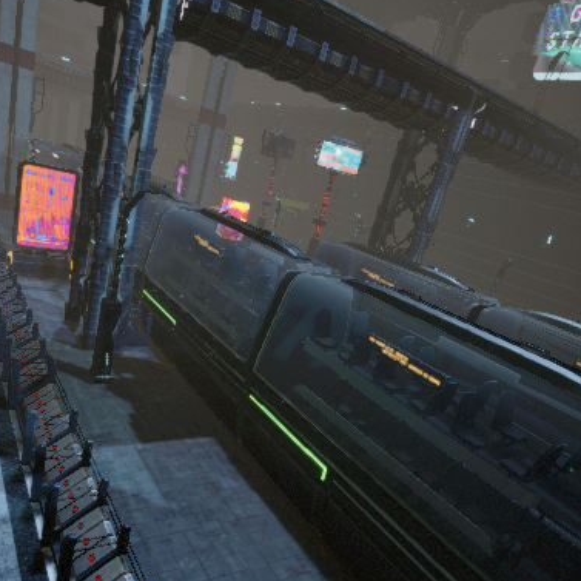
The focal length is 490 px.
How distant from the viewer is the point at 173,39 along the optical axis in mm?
14614

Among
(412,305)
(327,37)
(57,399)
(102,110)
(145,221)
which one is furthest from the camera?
(145,221)

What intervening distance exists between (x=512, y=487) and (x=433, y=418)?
9.13 ft

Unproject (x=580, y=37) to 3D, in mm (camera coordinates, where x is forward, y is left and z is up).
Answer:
(42502, -22383, 19264)

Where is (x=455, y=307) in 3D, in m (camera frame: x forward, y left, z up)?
(36.42, -11.79, -1.45)

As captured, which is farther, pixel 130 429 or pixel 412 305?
pixel 130 429

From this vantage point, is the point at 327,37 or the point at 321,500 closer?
the point at 321,500

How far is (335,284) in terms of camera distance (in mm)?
12661

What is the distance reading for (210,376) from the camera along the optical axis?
1411 cm

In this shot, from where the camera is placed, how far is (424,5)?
46.3 metres

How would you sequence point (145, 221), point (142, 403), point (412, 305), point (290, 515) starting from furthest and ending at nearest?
point (145, 221), point (142, 403), point (290, 515), point (412, 305)

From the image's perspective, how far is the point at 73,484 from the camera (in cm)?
872

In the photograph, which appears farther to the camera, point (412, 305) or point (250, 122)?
point (250, 122)

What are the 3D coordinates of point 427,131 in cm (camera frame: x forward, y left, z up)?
(2283, -588, 672)

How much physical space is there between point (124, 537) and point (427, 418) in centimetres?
605

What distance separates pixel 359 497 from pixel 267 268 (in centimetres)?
808

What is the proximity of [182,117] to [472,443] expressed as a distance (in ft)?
214

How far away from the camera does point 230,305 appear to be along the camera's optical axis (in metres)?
17.4

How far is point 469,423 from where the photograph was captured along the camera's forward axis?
8.42 metres

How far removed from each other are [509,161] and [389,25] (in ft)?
108

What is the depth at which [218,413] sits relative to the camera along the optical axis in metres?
14.0

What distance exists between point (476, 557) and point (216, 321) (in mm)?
9067

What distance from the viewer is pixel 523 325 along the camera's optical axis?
32.4m
